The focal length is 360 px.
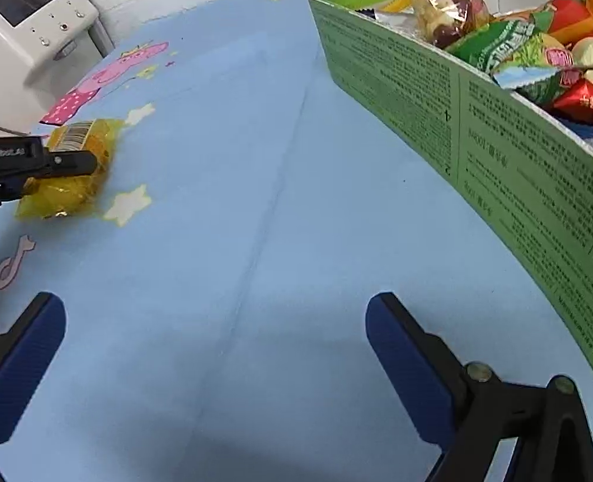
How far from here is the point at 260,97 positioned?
0.867 feet

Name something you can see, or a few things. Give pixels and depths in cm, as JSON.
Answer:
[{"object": "white appliance", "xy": [18, 18], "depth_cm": 39.4}, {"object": "green cardboard box", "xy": [495, 130], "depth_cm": 11.3}]

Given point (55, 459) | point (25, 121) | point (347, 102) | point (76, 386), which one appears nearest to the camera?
point (55, 459)

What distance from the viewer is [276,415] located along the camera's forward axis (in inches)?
4.98

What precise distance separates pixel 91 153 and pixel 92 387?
0.17m

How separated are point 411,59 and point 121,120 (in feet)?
0.93

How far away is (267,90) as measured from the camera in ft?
0.88

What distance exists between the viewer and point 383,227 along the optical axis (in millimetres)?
167

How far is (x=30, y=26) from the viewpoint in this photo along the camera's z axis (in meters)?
0.42

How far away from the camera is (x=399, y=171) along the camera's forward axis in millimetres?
183

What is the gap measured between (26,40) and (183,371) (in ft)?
2.02

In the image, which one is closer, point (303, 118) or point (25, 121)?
point (303, 118)

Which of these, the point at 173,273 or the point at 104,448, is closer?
the point at 104,448

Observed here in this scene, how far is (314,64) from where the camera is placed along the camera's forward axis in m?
0.28

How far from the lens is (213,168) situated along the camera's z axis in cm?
22.4

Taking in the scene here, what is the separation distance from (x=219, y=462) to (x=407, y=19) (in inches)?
9.44

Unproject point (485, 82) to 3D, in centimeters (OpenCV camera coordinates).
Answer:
(6.8, -5.0, 10.4)

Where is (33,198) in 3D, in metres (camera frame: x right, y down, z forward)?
(-0.188, -0.027, 0.211)
